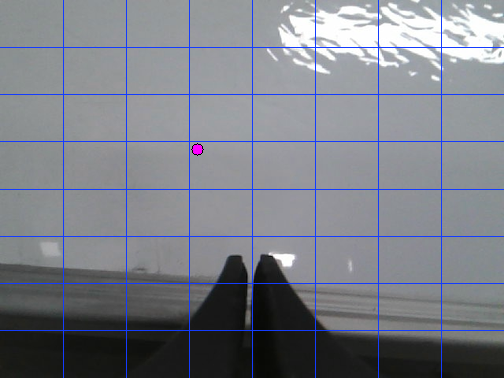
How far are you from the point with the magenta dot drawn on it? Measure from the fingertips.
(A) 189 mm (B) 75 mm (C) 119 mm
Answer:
(B)
